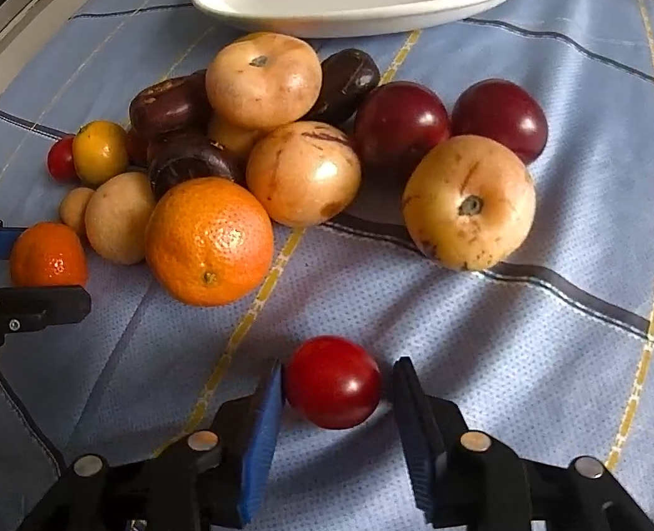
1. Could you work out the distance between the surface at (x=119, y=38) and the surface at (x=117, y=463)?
approximately 36.3 centimeters
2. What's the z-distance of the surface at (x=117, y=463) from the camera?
approximately 13.3 centimeters
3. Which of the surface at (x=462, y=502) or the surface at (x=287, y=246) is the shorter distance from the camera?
the surface at (x=462, y=502)
